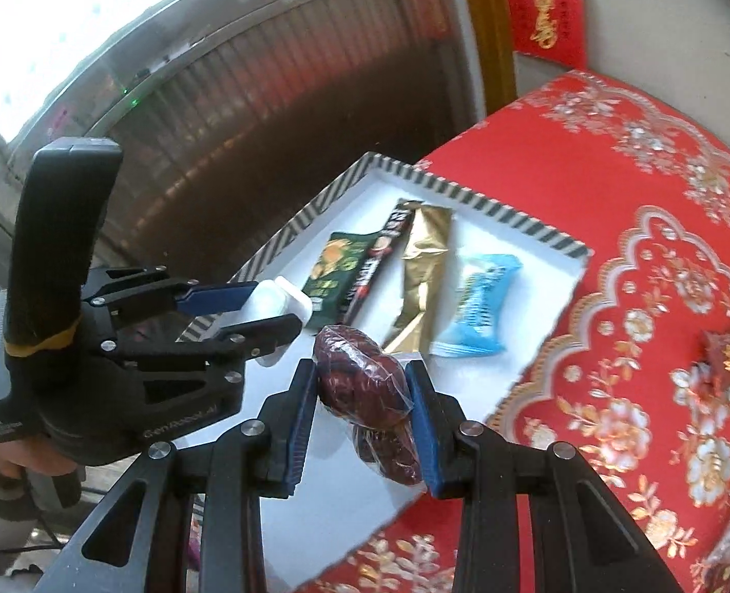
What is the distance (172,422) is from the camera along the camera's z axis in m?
0.091

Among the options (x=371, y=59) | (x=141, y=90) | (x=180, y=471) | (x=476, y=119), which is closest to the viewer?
(x=180, y=471)

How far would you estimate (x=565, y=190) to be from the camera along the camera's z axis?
0.801ft

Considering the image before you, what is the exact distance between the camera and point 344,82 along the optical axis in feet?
1.362

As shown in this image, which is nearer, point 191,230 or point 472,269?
point 472,269

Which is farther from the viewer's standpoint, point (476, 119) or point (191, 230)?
point (476, 119)

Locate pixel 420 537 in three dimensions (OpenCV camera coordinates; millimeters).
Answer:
(35, 150, 153)

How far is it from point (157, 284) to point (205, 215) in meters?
0.329

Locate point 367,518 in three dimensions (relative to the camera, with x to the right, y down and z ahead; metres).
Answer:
(0.002, 0.143, 0.167)

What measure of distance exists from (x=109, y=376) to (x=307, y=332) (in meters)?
0.171

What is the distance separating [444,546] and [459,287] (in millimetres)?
173

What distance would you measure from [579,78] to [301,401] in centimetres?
59.3

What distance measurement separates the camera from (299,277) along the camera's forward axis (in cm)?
28.4

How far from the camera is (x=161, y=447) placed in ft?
0.207

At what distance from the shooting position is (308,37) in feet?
1.094

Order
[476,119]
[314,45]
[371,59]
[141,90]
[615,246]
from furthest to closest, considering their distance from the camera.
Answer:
[476,119], [371,59], [314,45], [141,90], [615,246]

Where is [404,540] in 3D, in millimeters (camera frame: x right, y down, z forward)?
(25, 153, 154)

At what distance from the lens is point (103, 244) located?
1.127 ft

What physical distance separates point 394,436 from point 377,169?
0.266 metres

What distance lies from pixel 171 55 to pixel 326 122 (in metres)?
0.269

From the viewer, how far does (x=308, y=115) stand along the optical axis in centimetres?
42.4

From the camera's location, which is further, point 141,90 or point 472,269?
point 141,90

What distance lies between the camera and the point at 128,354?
0.330 feet
